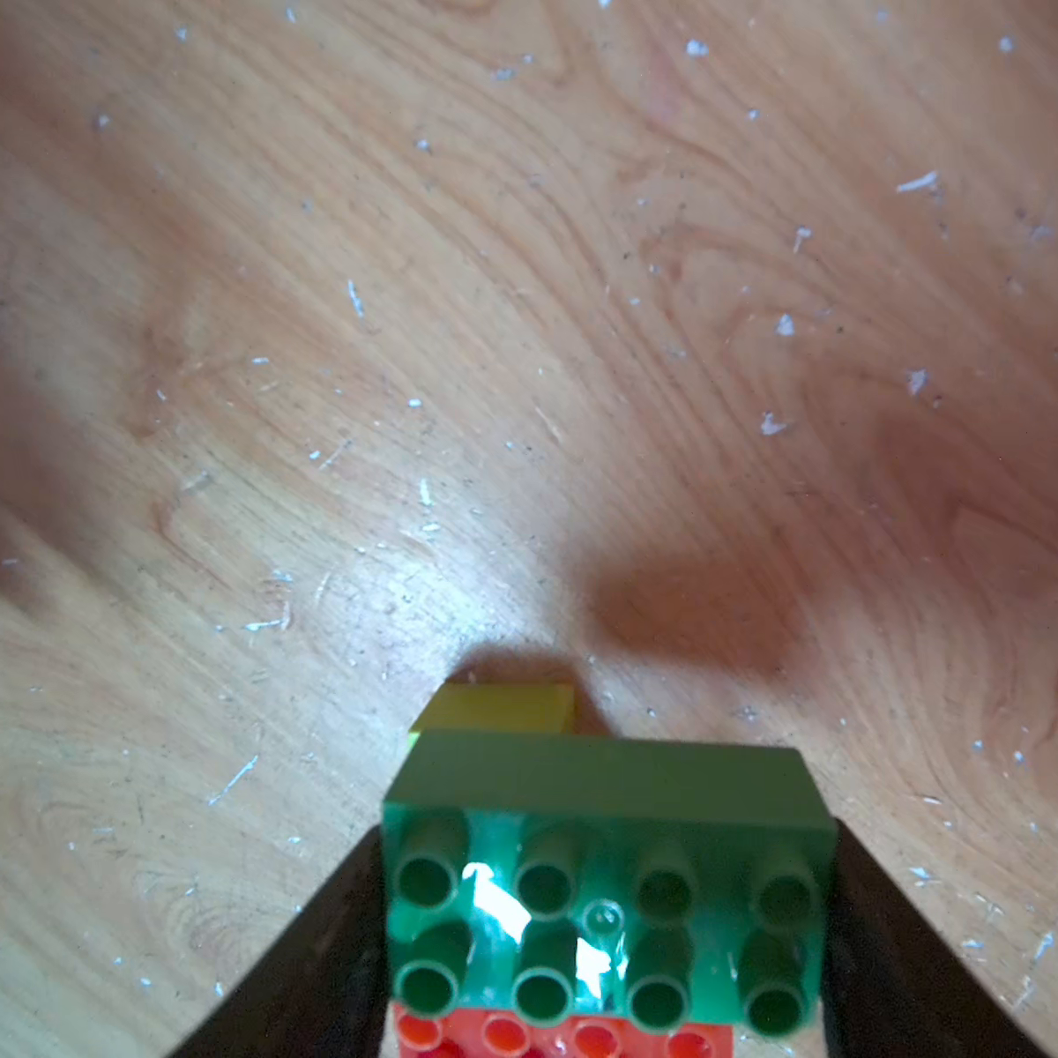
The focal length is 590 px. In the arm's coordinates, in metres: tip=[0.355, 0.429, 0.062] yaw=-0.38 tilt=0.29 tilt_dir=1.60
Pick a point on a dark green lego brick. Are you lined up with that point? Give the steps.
Dark green lego brick: at (594, 778)
Going straight down, the gripper lands at: (611, 855)
Offset right in the picture ≈ -0.001 m
Offset up in the picture ≈ 0.019 m
Picture right, in the arm's axes = (cos(yaw), sin(yaw)) = (cos(-0.38), sin(-0.38)) = (0.929, -0.371)
Picture up, in the arm's axes = (-sin(yaw), cos(yaw)) = (0.371, 0.929)
Move = offset right * picture right + offset up * picture up = -0.001 * (0.929, -0.371) + 0.019 * (0.371, 0.929) = (0.006, 0.018) m
Goal = tip + move = (0.355, 0.429) + (0.006, 0.018) = (0.361, 0.447) m
Length of the move = sqrt(0.006^2 + 0.018^2) = 0.019 m
Lined up (within 0.02 m)? 0.019 < 0.02, so yes
